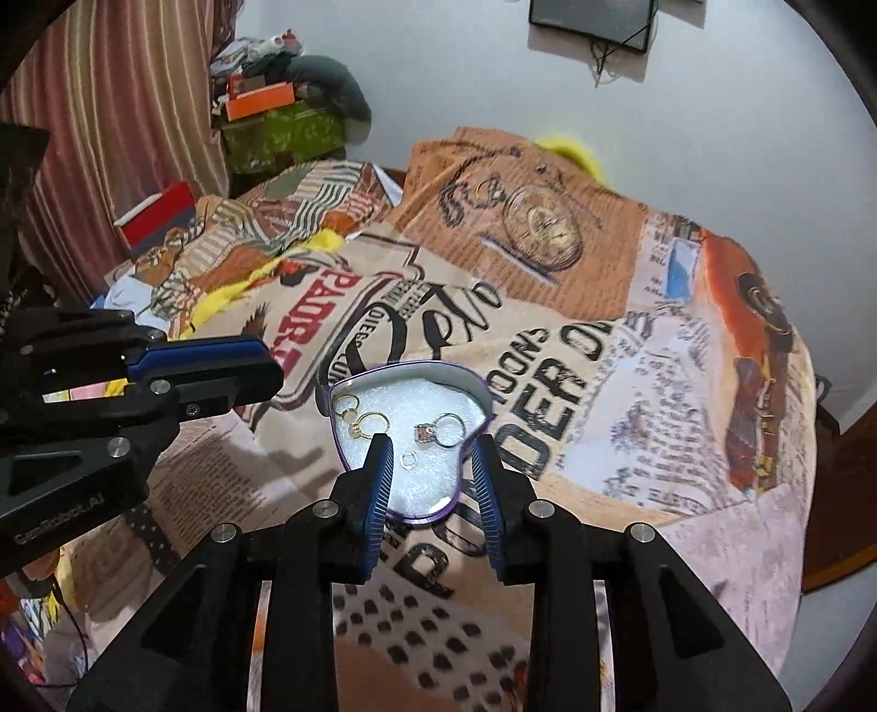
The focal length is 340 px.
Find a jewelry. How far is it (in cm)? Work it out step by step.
Location: (354, 426)
Edges: (351, 432), (388, 418)
Span in the image = sqrt((388 - 351)^2 + (432 - 418)^2) = 40 px
Real span ≈ 2.5 cm
Depth = focal length * real span / span in the image = 340 * 2.5 / 40 = 21.2 cm
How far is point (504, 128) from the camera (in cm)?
105.6
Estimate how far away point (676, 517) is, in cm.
15.2
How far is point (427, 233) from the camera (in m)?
0.431
